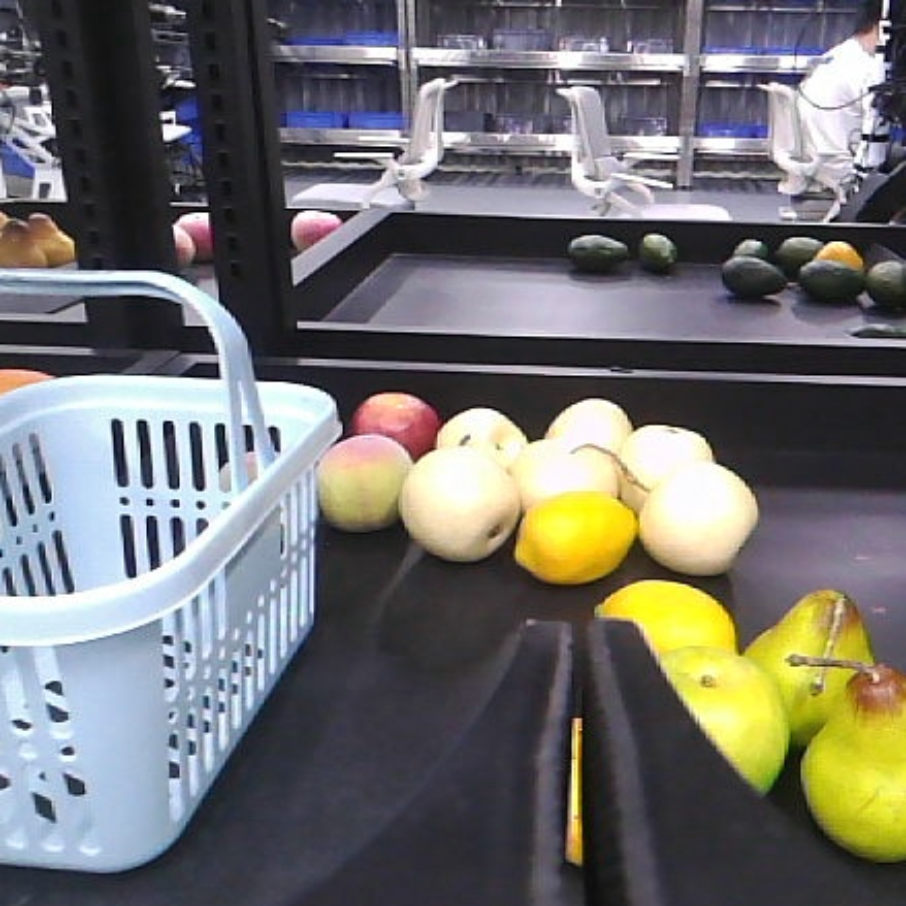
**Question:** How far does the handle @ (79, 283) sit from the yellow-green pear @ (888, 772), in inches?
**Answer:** roughly 16.4in

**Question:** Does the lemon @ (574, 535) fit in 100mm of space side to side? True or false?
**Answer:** true

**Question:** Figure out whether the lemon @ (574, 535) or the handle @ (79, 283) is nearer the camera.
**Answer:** the handle

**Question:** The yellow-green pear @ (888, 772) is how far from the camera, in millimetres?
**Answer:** roughly 449mm

